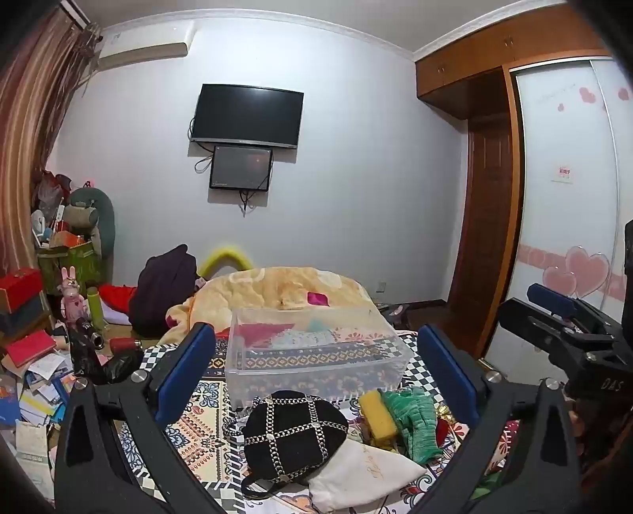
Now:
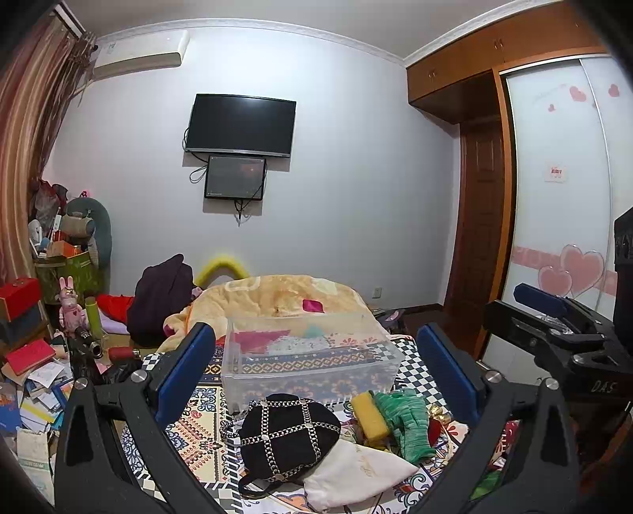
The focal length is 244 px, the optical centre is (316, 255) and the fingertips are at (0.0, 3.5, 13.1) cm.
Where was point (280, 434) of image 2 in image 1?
[286, 434]
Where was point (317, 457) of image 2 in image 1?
[323, 458]
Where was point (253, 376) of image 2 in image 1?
[256, 372]
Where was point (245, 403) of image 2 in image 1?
[249, 399]
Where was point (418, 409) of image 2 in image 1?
[427, 408]
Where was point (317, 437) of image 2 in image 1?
[324, 437]
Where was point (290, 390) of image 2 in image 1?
[295, 386]
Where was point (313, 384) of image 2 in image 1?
[319, 380]
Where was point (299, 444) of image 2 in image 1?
[306, 444]
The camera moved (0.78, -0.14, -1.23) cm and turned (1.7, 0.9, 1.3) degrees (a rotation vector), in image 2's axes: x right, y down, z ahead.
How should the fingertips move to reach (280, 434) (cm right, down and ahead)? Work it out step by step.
Same point in image 1: (286, 434)
Lens distortion: too large to triangulate
Depth by eye ≈ 20.0 cm
Right of the camera ≈ -3.8 cm
Down from the camera ≈ 18.6 cm
From the fingertips = (right, down, depth) - fingertips = (-3.8, 18.6, 20.0) - (0.0, 3.5, 13.1) = (-3.8, 15.1, 6.9) cm
Between the fingers? no
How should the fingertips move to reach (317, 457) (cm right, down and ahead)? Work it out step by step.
Same point in image 1: (323, 458)
Lens distortion: noticeable, but triangulation still works here
Without the rotation = (323, 458) rotated by (-1.7, -0.9, -1.3) degrees = (324, 470)
Disparity in y = 470 - 457 = 13 px
Pixels from centre = 470 - 255 = 215 px
Depth = (focal length × move down - pixels from centre × move ahead) / disparity = (244 × (-0.14) - 215 × (-1.23)) / 13 = (-34.16 - (-264.45)) / 13 = 230.29 / 13 = 17.7 cm
Right of the camera ≈ 0.0 cm
Down from the camera ≈ 19.8 cm
From the fingertips = (right, down, depth) - fingertips = (0.0, 19.8, 17.7) - (0.0, 3.5, 13.1) = (0.0, 16.3, 4.6) cm
Between the fingers? no
